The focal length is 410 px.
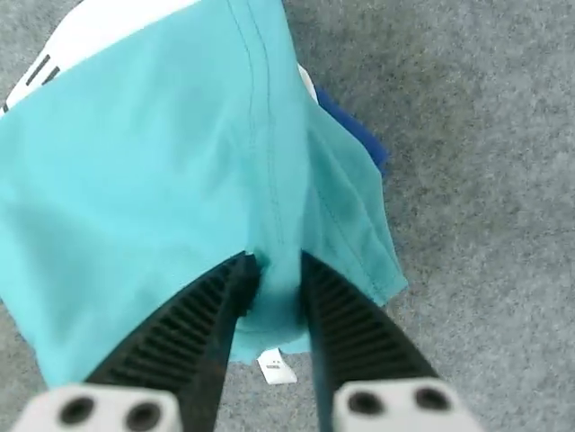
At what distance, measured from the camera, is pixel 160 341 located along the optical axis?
91 millimetres

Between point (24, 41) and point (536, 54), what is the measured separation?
275 millimetres

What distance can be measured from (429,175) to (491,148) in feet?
0.113

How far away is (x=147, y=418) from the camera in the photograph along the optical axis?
0.073 m

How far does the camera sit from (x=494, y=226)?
223 mm

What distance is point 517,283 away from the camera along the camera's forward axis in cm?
22.7

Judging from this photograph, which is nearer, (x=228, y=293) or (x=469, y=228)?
(x=228, y=293)

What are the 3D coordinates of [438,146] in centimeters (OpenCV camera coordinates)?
(8.4, -3.5, 21.9)

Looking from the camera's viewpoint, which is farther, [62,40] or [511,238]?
[511,238]

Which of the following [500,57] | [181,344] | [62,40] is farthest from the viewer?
[500,57]

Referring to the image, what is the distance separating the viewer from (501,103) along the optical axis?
8.42 inches

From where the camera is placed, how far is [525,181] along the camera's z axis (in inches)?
8.61

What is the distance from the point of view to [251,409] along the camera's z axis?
24.8 cm

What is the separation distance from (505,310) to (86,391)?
22.4 cm

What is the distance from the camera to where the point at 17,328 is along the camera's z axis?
251 mm

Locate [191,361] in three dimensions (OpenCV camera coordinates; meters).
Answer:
(-0.019, 0.032, 0.088)

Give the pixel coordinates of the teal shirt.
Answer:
(172, 172)

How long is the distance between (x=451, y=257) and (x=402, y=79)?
0.100m
